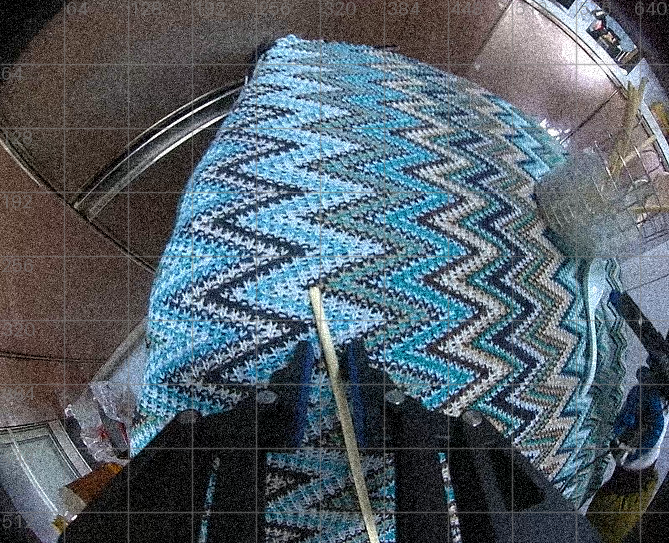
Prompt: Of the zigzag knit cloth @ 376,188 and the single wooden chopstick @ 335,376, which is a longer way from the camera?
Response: the zigzag knit cloth

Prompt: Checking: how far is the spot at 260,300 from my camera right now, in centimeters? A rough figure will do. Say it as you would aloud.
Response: thirteen centimetres

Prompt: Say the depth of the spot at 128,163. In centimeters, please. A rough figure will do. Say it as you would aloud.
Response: nineteen centimetres

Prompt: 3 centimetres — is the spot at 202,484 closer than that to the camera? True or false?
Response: false

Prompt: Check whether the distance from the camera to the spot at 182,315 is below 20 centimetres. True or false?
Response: true

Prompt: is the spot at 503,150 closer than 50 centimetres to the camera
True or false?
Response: true

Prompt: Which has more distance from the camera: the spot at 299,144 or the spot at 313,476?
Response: the spot at 299,144

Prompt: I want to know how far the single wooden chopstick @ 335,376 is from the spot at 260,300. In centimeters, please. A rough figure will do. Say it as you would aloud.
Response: five centimetres

